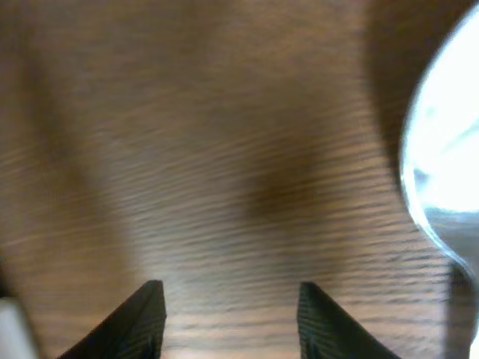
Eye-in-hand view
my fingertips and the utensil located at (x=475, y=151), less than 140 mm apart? Yes
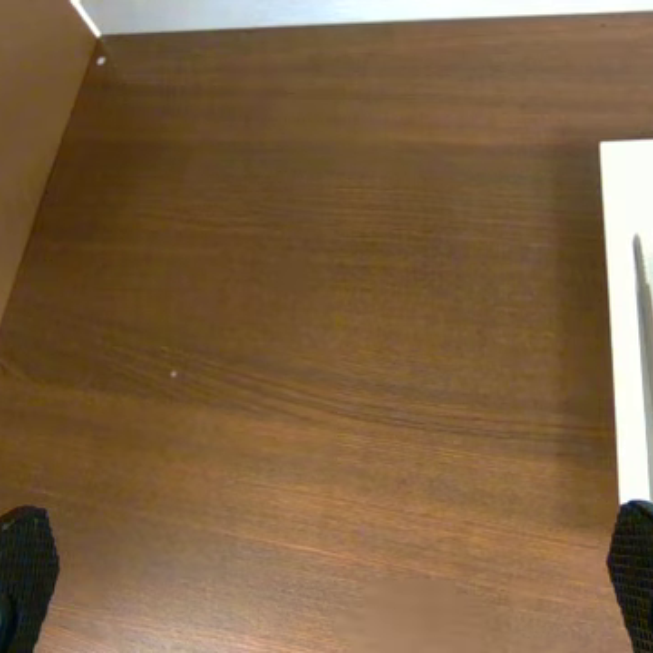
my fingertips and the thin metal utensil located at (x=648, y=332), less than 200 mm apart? No
